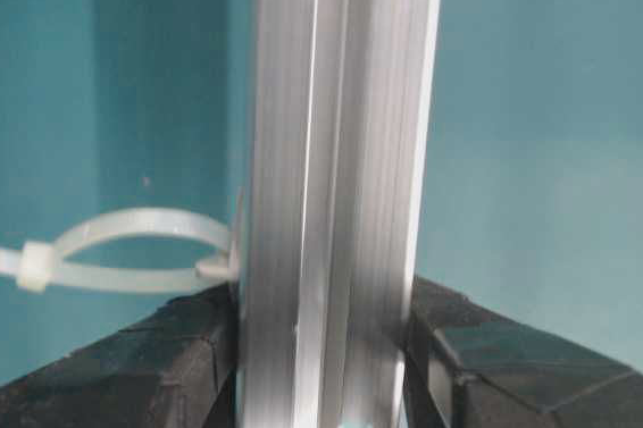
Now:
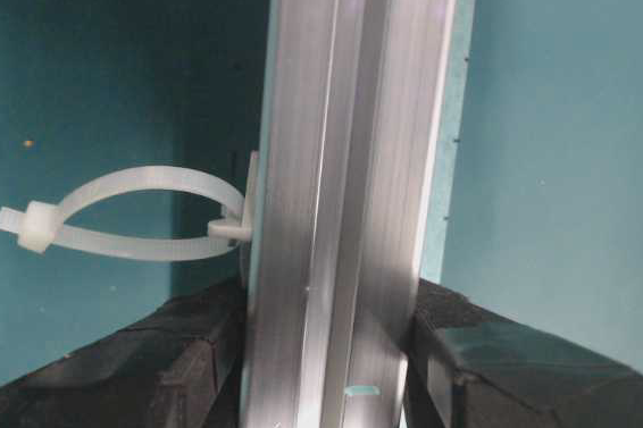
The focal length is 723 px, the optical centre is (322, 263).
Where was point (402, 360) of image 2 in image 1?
moved
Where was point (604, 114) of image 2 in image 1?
[484, 119]
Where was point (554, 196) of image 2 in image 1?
[460, 167]
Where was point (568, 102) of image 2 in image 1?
[463, 113]
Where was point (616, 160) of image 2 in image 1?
[493, 145]
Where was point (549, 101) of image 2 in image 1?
[452, 113]
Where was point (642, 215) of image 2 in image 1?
[511, 176]
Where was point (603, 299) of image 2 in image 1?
[493, 227]
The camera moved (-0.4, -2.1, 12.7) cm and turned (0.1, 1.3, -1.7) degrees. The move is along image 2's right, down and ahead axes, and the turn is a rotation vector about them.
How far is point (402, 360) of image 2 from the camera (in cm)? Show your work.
Same point in image 1: it moved, so can't triangulate
Depth ≈ 11.7 cm
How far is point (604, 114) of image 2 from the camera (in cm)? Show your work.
Same point in image 1: (484, 119)
Lens distortion: small
Corrected for the turn = (484, 119) rotated by (-0.1, -1.3, 1.7) degrees = (471, 126)
Parallax in x = 471 - 604 = -133 px
Pixels from centre = 471 - 322 = 149 px
Depth = (focal length · move right - pixels from centre · move ahead) / parallax = (723 · (-0.4) - 149 · 12.7) / (-133) = (-289.2 - 1892.3) / (-133) = -2181.5 / (-133) = 16.4 cm
